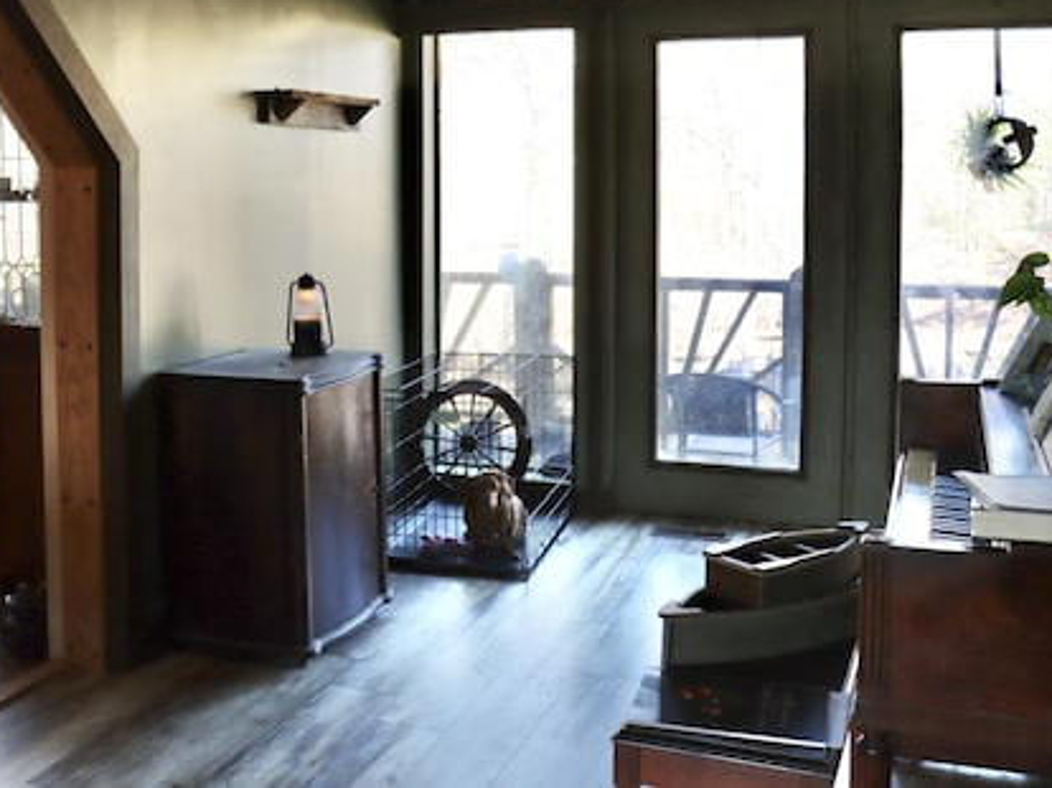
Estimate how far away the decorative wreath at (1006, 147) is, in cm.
517.2
